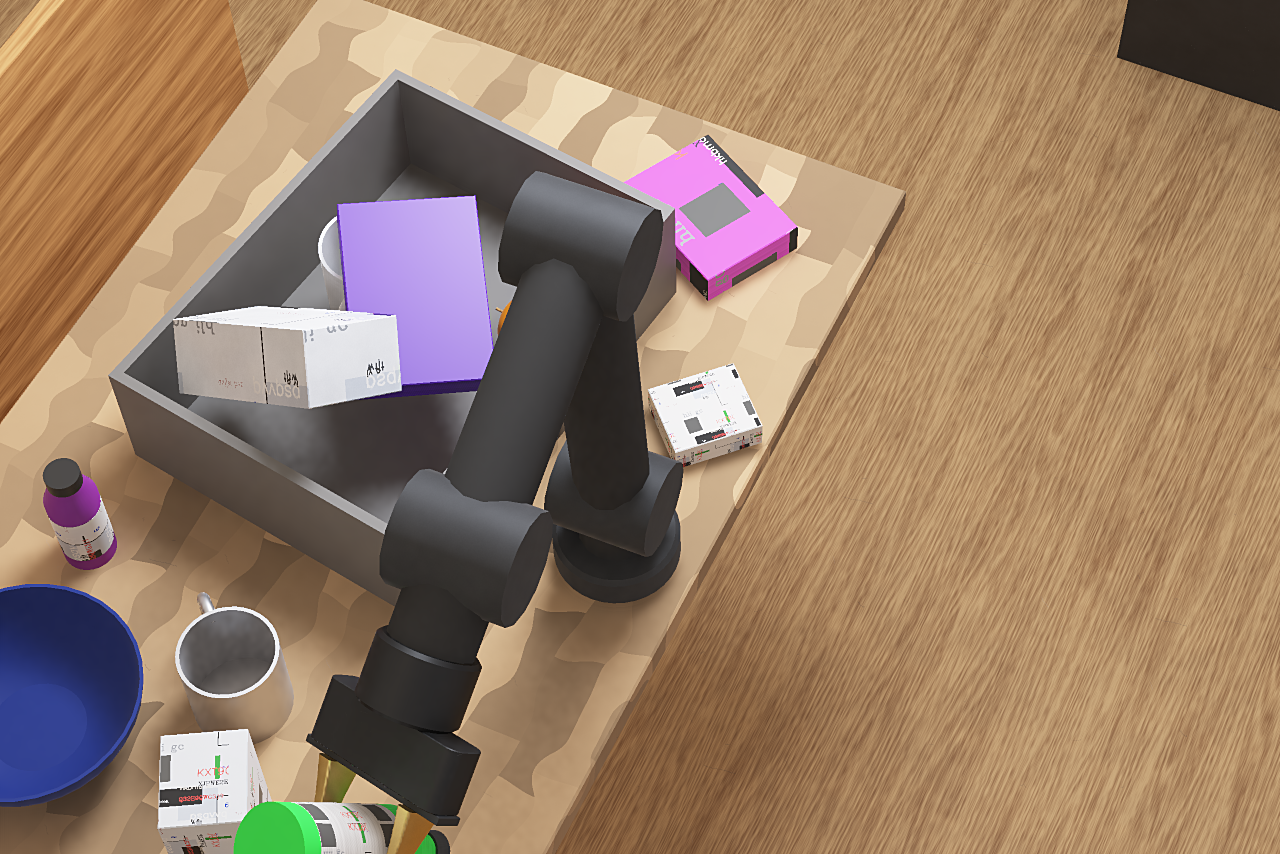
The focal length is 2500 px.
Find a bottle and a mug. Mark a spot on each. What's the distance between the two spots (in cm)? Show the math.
Bottle: pixel (78, 515), depth ~ 204.1 cm
Mug: pixel (234, 671), depth ~ 204.6 cm
Gap across the image ~ 18.0 cm
Depth gap = 204.6 - 204.1 = 0.5 cm
Distance = sqrt(gap across the image**2 + depth gap**2) = sqrt(18.0**2 + 0.5**2) = 18.0 cm
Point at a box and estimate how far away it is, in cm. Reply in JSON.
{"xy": [717, 217], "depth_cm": 226.2}
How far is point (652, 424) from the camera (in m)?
2.177
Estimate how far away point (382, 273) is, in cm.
209.6
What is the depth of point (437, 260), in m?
2.106
